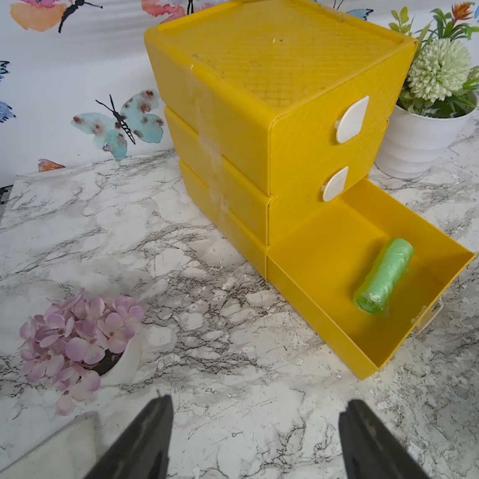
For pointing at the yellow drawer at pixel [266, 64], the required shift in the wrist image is up.
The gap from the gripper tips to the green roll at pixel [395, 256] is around 0.315 metres.
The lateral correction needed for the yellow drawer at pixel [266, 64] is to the right.
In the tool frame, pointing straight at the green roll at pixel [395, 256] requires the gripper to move down.
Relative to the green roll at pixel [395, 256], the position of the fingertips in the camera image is lower.
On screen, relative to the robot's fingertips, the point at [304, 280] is higher.
